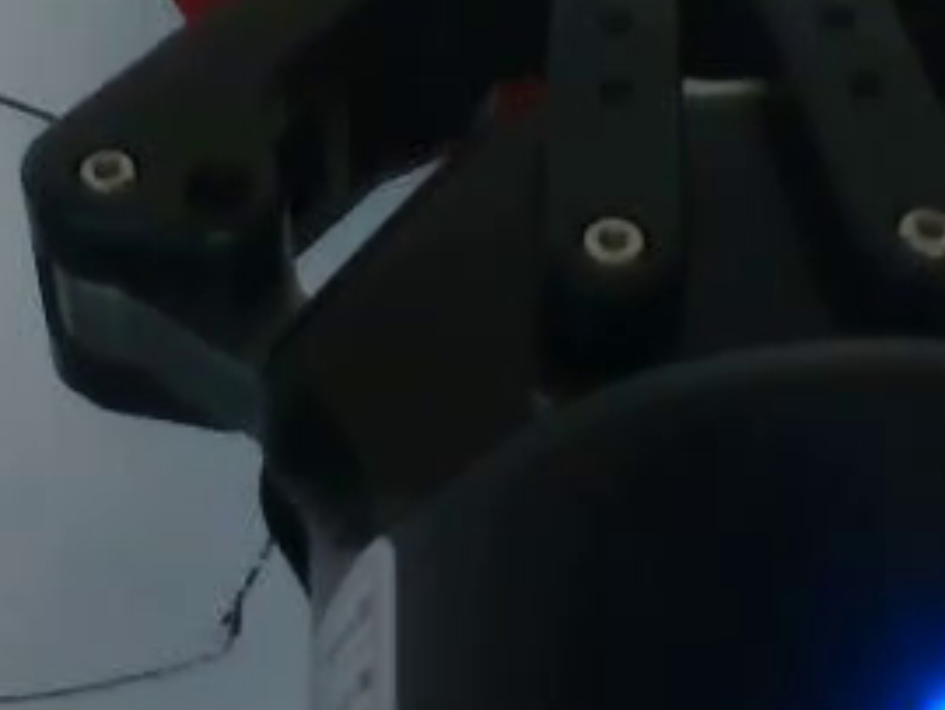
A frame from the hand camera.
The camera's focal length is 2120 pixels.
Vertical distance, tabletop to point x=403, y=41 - 11 centimetres
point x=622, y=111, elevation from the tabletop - 14 centimetres
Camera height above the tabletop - 26 centimetres
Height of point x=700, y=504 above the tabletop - 18 centimetres
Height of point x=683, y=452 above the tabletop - 18 centimetres
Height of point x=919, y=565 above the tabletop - 19 centimetres
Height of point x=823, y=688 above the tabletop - 19 centimetres
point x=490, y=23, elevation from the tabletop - 10 centimetres
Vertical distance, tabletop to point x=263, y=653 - 0 centimetres
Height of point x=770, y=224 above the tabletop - 15 centimetres
